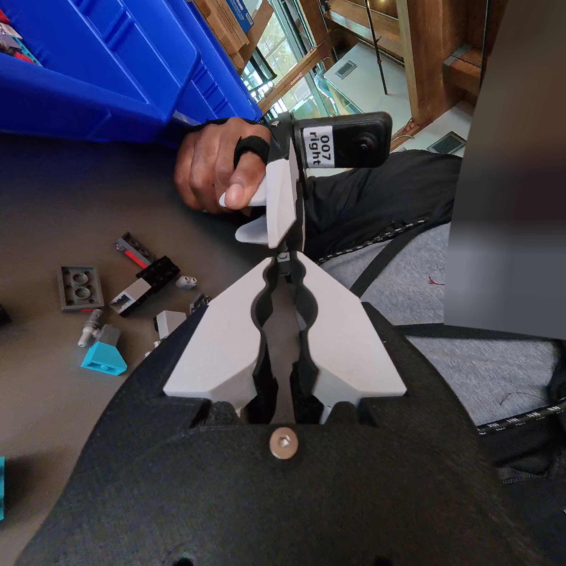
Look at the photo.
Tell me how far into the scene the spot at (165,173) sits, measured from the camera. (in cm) 25.3 cm.
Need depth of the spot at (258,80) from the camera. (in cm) 220.7 cm.
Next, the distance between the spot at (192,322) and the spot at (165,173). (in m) 0.231 m.
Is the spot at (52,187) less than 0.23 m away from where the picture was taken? Yes.
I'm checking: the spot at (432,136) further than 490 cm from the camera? No.
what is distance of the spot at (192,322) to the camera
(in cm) 8.7 cm.
